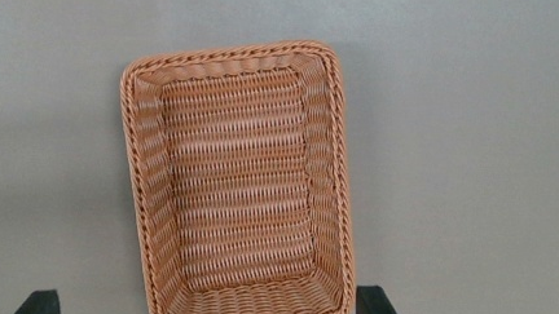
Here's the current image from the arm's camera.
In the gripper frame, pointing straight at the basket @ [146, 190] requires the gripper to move down.
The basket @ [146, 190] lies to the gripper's left.
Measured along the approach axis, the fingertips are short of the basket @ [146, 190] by 0.414 m.
